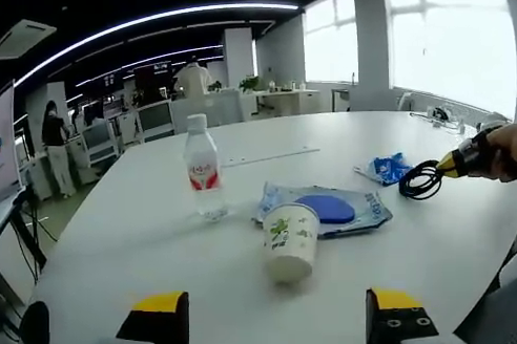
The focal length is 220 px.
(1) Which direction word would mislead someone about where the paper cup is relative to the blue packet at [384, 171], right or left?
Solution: right
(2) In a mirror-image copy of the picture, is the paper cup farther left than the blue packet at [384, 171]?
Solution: no
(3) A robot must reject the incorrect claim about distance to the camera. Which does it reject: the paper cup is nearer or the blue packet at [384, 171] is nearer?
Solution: the blue packet is nearer
